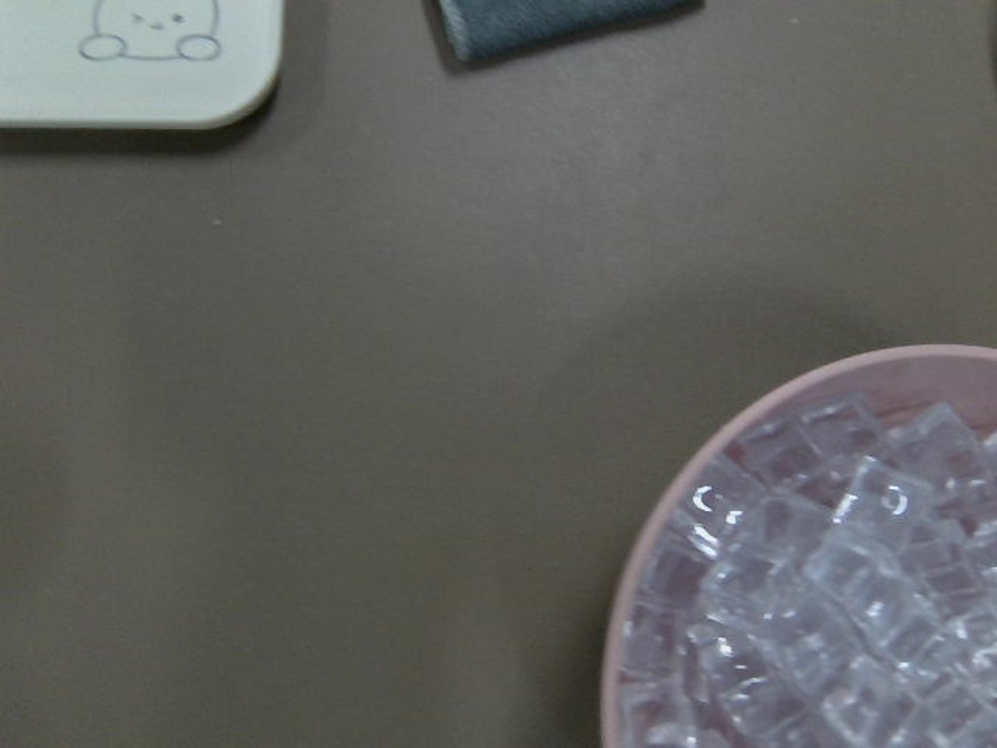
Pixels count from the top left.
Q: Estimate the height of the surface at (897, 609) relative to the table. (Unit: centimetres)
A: 6.5 cm
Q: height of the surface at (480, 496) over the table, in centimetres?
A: 0.0 cm
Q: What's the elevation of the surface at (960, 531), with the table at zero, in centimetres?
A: 6.0 cm
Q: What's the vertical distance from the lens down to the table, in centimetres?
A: 29.8 cm
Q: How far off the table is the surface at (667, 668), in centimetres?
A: 5.5 cm
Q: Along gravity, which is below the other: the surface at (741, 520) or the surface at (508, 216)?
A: the surface at (508, 216)
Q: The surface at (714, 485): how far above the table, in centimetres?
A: 6.8 cm
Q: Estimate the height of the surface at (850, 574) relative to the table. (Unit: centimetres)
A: 6.6 cm
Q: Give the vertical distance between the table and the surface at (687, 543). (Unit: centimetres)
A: 5.9 cm
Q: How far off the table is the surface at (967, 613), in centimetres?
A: 6.1 cm
